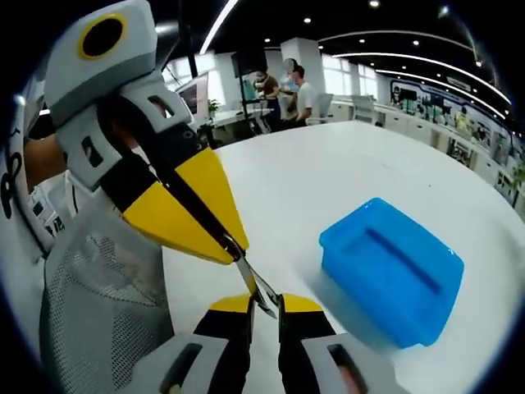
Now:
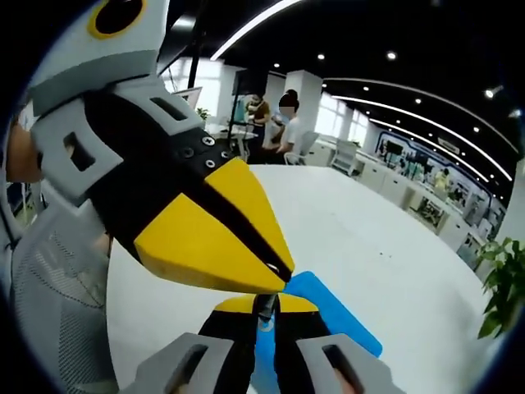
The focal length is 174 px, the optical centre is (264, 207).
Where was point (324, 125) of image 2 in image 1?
[334, 85]
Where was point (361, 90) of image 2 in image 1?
[358, 44]
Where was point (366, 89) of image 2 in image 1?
[362, 41]
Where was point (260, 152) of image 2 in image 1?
[280, 124]
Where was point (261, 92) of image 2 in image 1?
[263, 68]
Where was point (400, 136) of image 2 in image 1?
[410, 82]
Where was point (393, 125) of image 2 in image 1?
[400, 72]
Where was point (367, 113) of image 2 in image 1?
[372, 65]
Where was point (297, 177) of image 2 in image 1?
[325, 134]
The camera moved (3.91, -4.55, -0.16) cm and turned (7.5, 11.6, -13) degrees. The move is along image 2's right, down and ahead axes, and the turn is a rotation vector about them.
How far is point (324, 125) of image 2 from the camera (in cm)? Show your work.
Same point in image 1: (334, 85)
Lens distortion: too large to triangulate
Depth by eye ≈ 439.4 cm
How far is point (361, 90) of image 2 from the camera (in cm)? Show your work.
Same point in image 1: (358, 44)
Lens distortion: too large to triangulate
Depth by eye ≈ 303.2 cm
